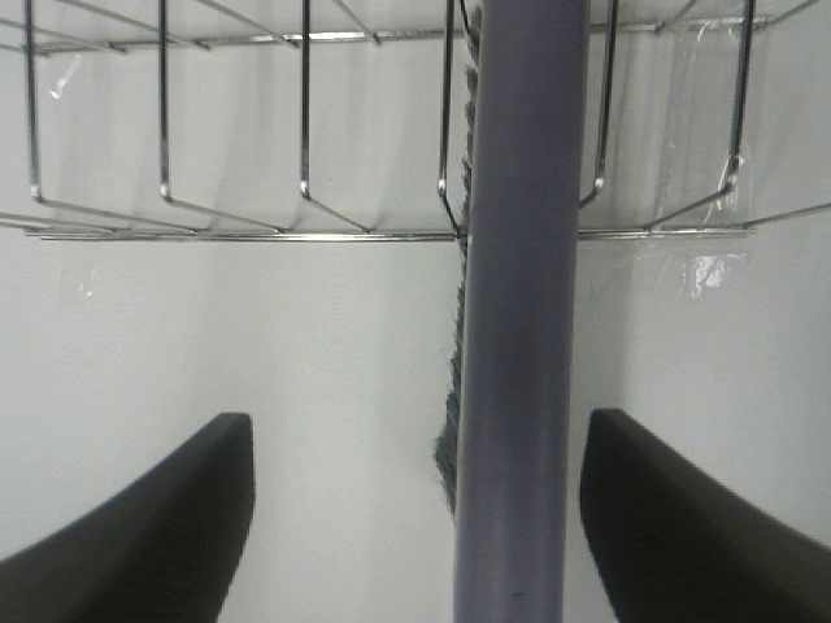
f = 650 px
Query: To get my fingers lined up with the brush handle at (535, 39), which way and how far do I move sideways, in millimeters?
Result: right by 34 millimeters
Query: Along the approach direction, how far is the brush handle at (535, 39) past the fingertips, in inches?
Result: 3.5 inches
